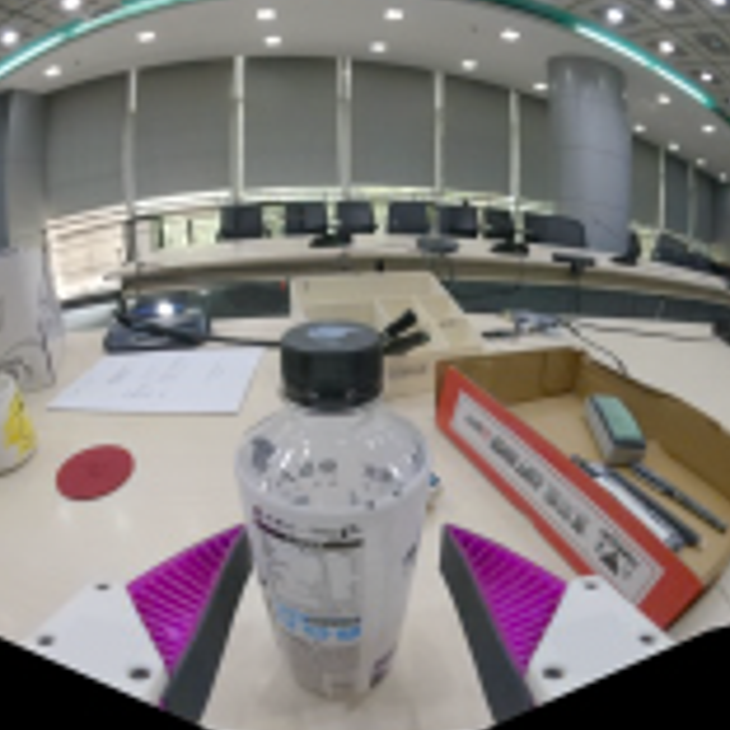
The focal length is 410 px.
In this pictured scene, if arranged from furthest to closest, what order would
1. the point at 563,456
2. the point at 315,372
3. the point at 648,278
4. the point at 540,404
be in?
the point at 648,278 > the point at 540,404 > the point at 563,456 > the point at 315,372

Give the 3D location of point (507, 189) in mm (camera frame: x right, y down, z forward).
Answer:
(2250, -2753, 5717)

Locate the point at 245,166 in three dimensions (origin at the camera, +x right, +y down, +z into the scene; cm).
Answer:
(-146.8, -250.6, 454.0)

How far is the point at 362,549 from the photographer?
116 mm

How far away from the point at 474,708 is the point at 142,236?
17.041 feet

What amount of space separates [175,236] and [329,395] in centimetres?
529.1

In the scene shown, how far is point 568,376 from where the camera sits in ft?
1.637

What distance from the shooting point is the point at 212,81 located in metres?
3.959

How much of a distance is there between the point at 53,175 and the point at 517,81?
21.662ft

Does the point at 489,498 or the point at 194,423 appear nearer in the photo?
the point at 489,498

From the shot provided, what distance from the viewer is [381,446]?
0.120 meters

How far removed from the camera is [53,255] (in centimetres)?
394.4

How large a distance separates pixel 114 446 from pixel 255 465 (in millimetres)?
347

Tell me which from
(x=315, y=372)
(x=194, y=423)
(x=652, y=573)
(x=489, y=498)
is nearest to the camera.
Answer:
(x=315, y=372)

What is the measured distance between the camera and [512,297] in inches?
81.26

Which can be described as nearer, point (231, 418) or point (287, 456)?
point (287, 456)

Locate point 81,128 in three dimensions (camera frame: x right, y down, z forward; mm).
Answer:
(-3567, -3083, 3558)

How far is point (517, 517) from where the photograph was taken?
304mm

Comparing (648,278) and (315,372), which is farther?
(648,278)

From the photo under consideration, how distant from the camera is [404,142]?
5029 millimetres

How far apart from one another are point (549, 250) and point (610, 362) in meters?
2.076

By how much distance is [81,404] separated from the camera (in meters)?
0.451

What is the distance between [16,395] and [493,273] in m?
1.878
